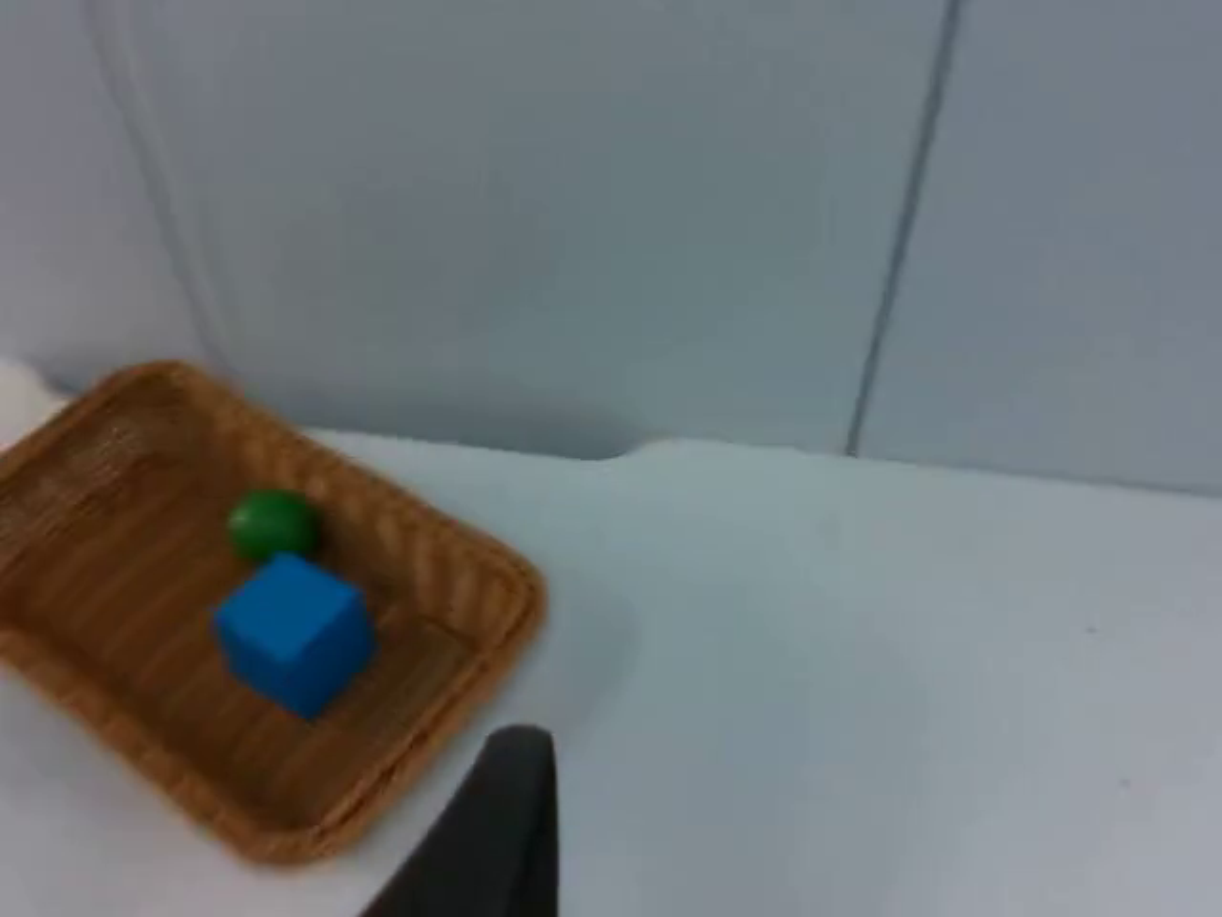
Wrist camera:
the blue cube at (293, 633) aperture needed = 3 inches
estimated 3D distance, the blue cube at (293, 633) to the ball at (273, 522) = 4 inches
